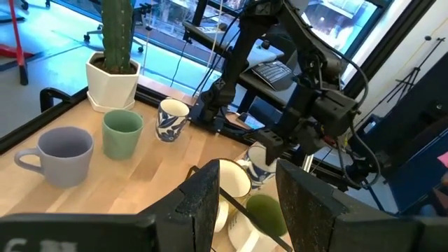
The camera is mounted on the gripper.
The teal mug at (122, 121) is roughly 3.1 inches across.
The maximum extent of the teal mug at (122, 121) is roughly 4.7 inches.
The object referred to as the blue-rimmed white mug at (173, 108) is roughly 4.9 inches long.
